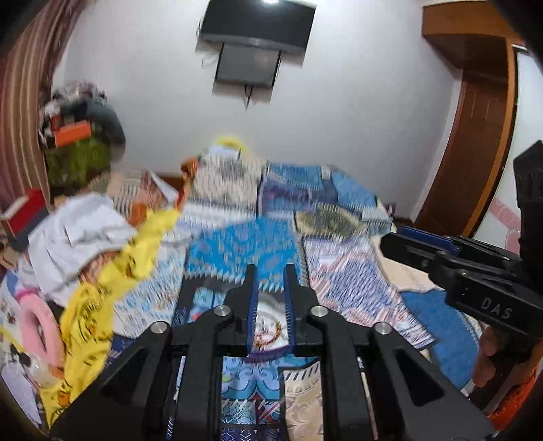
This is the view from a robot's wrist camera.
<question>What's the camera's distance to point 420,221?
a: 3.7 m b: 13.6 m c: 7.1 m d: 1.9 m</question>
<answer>d</answer>
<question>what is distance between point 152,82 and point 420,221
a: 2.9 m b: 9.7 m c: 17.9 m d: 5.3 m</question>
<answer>a</answer>
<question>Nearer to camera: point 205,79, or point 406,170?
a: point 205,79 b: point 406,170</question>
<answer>a</answer>
